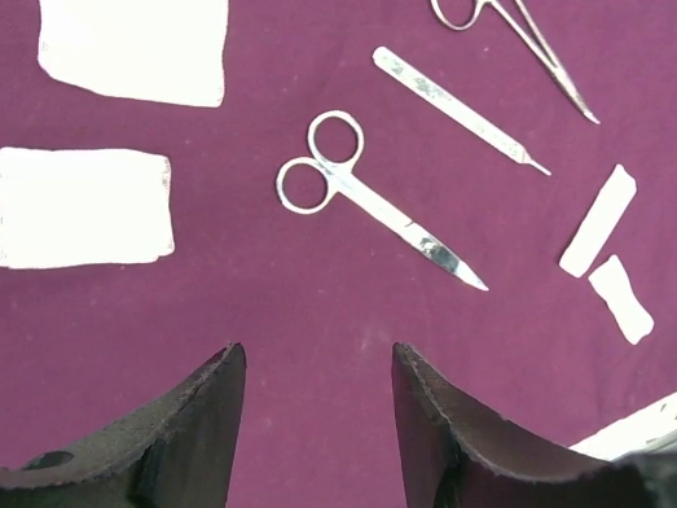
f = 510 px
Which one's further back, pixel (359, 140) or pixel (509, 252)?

pixel (509, 252)

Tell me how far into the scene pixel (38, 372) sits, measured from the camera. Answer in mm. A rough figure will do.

221

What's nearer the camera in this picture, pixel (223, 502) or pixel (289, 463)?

pixel (223, 502)

